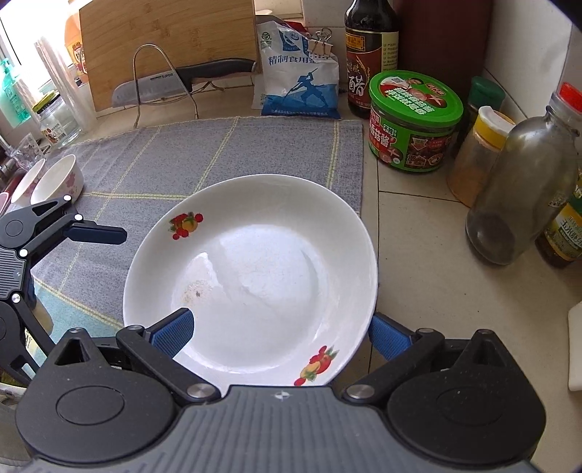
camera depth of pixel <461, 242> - 210 millimetres
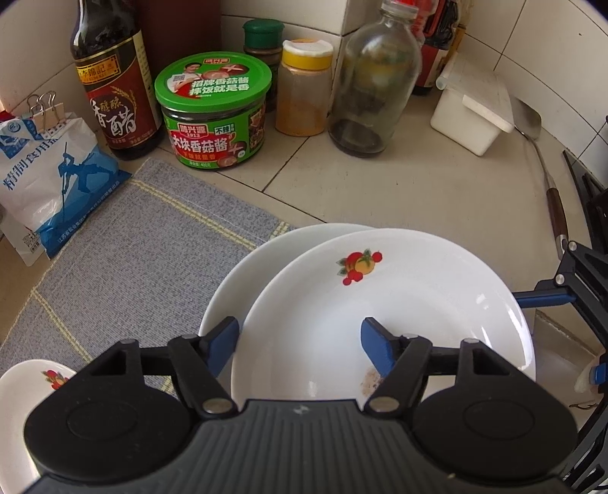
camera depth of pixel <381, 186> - 257 millimetres
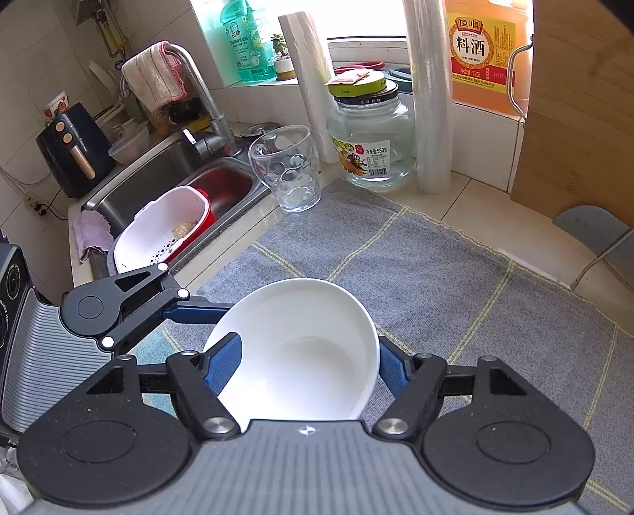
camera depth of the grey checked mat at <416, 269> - 283 millimetres
